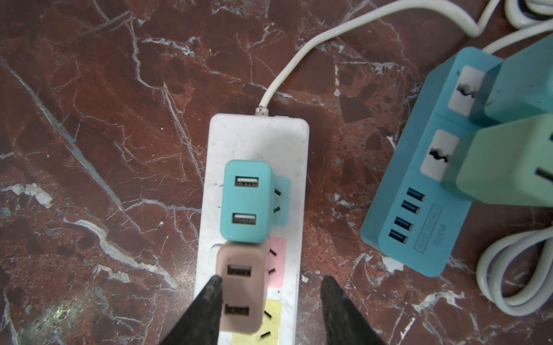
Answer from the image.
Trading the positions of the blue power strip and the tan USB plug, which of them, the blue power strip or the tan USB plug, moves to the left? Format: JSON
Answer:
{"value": "the blue power strip"}
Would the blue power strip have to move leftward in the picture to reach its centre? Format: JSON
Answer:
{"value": "yes"}
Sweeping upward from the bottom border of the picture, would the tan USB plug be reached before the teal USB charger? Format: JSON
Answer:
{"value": "yes"}
